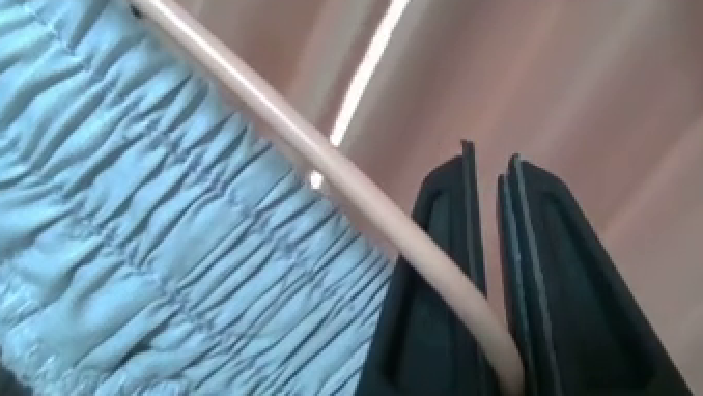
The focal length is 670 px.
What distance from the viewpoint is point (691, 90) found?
463 millimetres

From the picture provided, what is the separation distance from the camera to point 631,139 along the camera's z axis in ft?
1.67

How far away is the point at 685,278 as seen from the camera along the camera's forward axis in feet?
1.75

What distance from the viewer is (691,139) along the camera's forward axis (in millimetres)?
479

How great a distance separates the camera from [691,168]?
489 millimetres

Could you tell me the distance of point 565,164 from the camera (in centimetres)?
55.1
